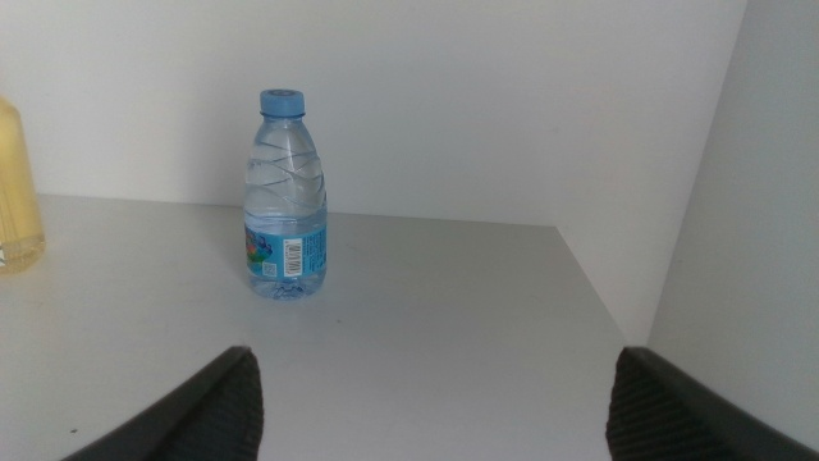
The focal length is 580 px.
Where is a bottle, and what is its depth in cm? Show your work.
Position in the image: (286, 197)
Endpoints: (285, 90), (285, 299)
Size in pixels = 299 - 90 = 209 px
Actual size ≈ 17.0 cm
Distance from the camera = focal length × actual size / size in pixels = 580 × 17.0 / 209 = 47.2 cm
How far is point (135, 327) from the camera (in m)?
0.435
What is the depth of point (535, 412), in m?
0.389
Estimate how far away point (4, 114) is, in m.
0.470
